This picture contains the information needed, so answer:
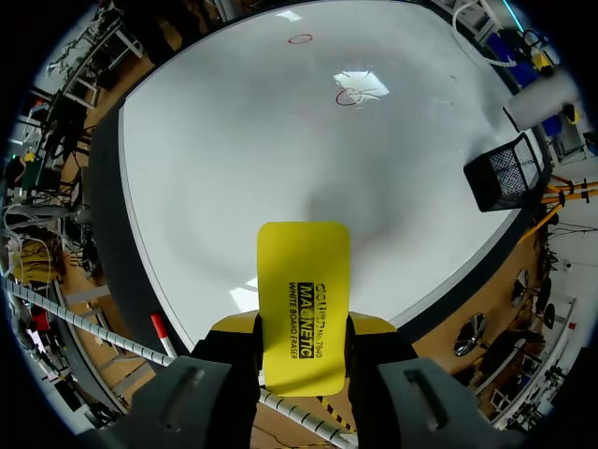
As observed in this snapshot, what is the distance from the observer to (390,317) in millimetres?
199

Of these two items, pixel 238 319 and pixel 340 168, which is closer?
pixel 238 319

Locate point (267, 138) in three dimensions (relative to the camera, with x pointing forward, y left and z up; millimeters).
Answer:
(204, 41, 102)

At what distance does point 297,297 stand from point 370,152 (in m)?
0.18

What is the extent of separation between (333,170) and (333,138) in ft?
0.13

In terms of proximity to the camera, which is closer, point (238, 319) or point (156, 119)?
point (238, 319)

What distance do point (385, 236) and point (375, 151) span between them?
0.314 ft

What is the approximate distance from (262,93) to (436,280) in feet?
1.06

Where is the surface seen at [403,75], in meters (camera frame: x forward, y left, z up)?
(0.198, -0.148, 0.229)

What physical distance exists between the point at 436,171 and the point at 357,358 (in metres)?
0.23

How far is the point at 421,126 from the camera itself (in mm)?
198

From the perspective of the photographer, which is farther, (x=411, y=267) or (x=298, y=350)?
(x=411, y=267)

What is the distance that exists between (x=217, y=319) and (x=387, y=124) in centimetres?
31.4

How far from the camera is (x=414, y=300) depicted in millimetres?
198

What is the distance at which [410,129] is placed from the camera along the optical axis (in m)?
0.20

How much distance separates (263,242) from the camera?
9.3 centimetres

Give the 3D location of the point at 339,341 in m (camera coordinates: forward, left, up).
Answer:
(0.085, -0.018, -0.056)

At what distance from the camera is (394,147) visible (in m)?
0.20

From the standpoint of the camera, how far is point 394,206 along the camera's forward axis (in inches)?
7.84

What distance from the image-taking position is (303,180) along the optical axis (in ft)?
0.67

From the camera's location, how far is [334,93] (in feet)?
0.66
